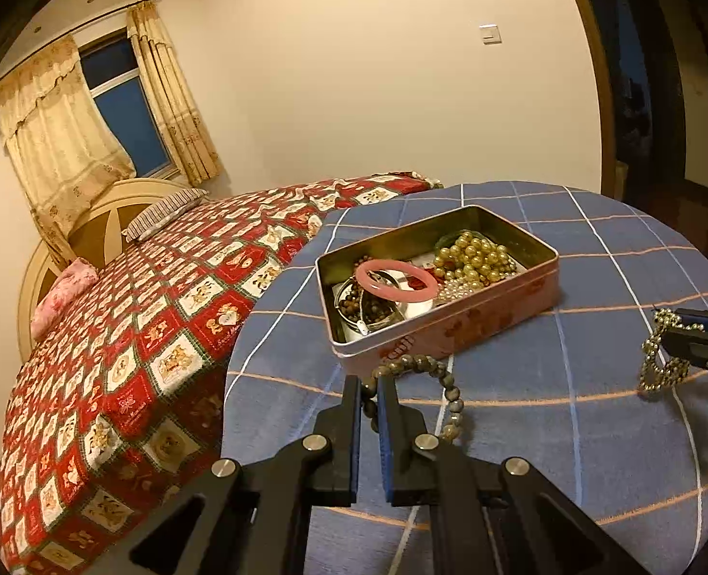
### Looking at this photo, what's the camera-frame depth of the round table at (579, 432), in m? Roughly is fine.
0.13 metres.

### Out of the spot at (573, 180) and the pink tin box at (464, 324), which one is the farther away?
The spot at (573, 180).

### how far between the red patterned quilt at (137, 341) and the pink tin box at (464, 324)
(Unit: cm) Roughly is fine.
49 centimetres.

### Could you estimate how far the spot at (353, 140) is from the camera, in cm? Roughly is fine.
171 centimetres.

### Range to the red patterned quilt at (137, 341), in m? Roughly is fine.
0.39 metres.

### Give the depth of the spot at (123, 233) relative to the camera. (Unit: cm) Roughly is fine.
160 centimetres.

